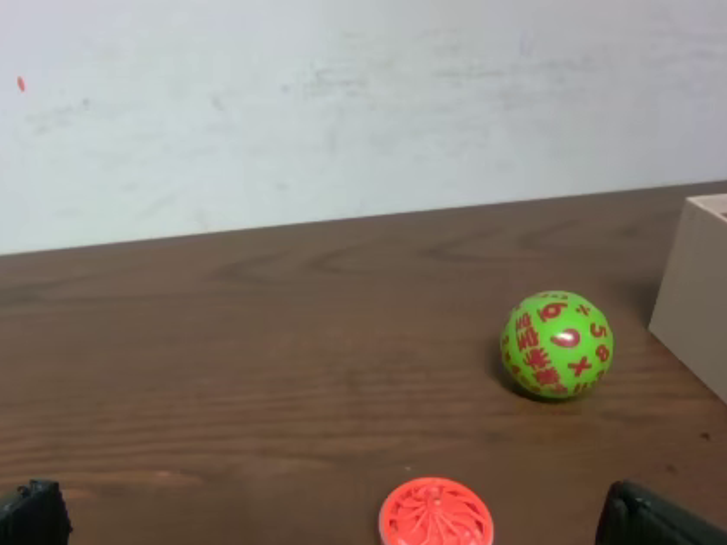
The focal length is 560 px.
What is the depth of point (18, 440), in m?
0.36
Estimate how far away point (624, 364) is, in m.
0.38
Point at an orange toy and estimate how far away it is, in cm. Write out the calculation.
Position in the image: (435, 518)
Edge pixels: (381, 537), (492, 537)
Apparent size = 492 − 381 = 111 px
Actual size ≈ 5.0 cm
Distance = focal length × actual size / apparent size = 560 × 5.0 / 111 = 25.2 cm
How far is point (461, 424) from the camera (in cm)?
34.5
